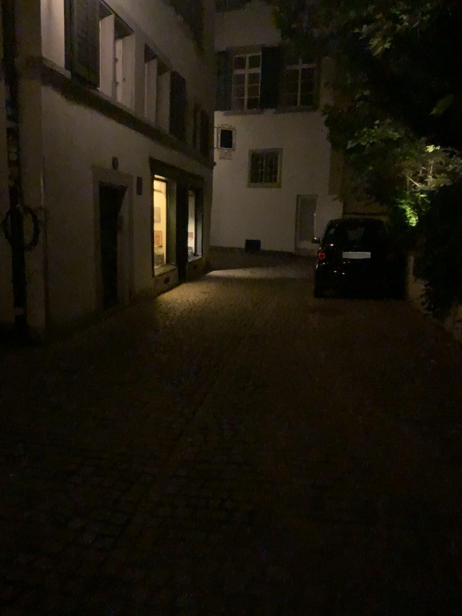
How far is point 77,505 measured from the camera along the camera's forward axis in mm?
2695

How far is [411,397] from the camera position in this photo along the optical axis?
14.3 ft

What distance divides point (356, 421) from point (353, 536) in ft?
4.77

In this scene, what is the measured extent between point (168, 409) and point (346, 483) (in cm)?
161

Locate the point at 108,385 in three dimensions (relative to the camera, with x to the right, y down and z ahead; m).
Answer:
(-1.07, 0.74, 4.53)

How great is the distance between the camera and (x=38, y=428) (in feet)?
11.7

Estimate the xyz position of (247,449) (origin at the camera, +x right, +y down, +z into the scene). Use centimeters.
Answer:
(12, 98, 339)

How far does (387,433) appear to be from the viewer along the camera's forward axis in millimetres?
3643

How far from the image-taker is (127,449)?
3340 millimetres

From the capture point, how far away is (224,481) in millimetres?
2988

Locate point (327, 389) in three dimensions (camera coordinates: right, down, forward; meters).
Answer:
(0.86, 0.79, 4.57)

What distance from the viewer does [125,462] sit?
10.4ft

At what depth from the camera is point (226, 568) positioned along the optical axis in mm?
2236

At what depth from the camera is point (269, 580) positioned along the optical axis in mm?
2182
